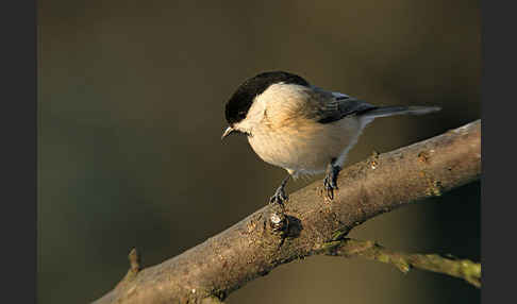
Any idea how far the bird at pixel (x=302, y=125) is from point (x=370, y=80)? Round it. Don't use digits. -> Twelve centimetres.
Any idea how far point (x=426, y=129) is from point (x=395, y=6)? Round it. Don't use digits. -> Eight centimetres.
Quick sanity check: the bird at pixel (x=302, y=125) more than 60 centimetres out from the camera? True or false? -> False.
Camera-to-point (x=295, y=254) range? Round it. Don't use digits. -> Thirty centimetres.
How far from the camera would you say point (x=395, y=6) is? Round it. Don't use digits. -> Forty-four centimetres.
